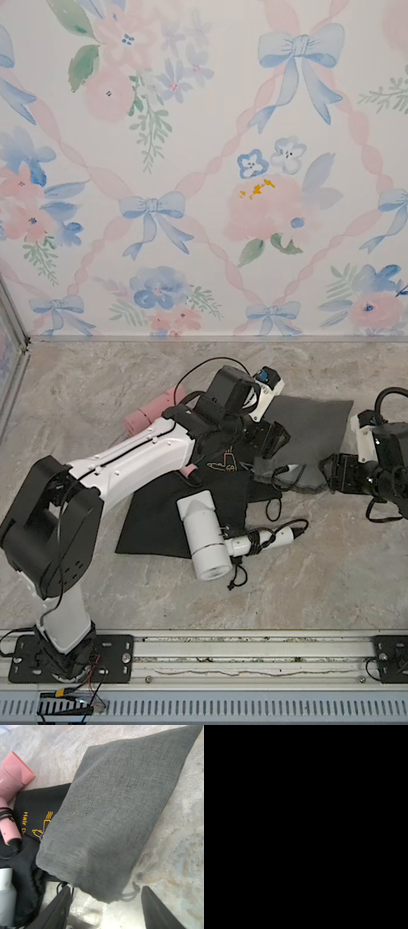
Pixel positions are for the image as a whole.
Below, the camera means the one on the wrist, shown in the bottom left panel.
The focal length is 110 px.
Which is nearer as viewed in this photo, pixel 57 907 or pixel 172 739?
pixel 57 907

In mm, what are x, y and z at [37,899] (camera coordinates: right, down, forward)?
(-136, 144, 249)

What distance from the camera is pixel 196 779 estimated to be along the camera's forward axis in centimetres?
19.2

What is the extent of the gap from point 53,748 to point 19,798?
177mm

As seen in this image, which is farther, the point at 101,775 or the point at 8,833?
the point at 8,833

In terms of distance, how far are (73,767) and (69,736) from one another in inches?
4.47

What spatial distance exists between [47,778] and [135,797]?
29.4cm

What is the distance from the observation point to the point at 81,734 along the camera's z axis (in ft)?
1.090

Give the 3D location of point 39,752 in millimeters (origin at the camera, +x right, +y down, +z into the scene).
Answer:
(-205, -234, 392)

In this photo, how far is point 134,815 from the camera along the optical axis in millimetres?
150

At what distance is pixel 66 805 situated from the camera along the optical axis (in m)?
0.196

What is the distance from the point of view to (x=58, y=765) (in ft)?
1.112

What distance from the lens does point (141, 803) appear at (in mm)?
154

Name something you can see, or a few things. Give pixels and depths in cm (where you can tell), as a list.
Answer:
- bulging grey pouch (119, 813): 15.4 cm
- pink hair dryer (7, 779): 32.7 cm
- yellow logo (47, 822)

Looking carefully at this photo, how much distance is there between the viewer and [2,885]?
0.784ft

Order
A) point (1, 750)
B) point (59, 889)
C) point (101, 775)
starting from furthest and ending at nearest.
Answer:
point (1, 750) > point (59, 889) > point (101, 775)

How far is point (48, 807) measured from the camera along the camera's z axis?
11.79 inches

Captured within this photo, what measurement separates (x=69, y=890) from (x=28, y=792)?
0.347 meters
